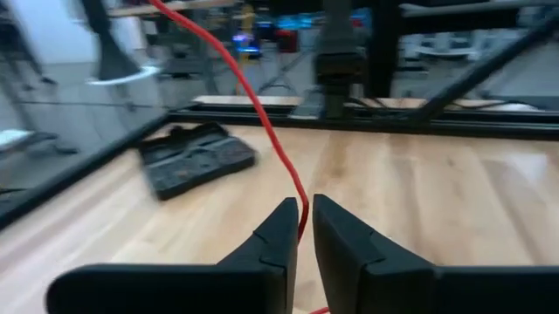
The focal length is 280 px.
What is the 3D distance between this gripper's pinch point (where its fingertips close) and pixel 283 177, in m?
0.296

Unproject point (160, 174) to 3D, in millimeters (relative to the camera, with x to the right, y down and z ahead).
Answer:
(-174, 21, 405)

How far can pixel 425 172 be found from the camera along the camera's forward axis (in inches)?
15.14

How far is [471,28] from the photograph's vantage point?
0.751 meters

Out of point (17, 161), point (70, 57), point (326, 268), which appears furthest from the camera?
point (70, 57)

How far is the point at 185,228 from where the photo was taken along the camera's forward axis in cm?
33.2

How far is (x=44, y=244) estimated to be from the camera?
1.077ft

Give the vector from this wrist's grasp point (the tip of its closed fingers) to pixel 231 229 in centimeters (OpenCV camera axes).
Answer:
(-6.7, 6.1, 21.3)

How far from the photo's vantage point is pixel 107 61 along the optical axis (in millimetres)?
1608

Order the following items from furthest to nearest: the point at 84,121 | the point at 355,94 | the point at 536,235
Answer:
the point at 84,121 → the point at 355,94 → the point at 536,235

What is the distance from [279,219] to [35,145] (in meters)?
2.948

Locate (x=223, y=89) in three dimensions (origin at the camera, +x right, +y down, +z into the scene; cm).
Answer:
(-64.3, -77.1, 310.1)

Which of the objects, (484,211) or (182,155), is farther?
(182,155)

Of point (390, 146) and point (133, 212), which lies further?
point (390, 146)

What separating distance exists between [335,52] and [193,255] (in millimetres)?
361

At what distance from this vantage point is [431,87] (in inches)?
107.29

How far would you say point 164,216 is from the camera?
0.353 meters

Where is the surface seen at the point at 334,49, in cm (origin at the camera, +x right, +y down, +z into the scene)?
(8.3, -17.7, 45.1)

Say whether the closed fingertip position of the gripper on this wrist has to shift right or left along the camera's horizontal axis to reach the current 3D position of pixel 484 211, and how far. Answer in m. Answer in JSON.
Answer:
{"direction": "right", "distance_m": 0.215}

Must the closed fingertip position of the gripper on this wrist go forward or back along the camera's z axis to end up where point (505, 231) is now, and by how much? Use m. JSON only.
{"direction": "forward", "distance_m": 0.175}

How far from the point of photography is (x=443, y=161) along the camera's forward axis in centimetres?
40.2

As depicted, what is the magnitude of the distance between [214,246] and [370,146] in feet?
0.958

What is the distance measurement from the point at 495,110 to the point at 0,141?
9.761ft

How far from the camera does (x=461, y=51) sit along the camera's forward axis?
2151 mm

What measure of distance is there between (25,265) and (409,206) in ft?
1.411

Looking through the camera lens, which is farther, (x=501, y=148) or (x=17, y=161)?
(x=17, y=161)

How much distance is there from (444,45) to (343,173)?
2.347m
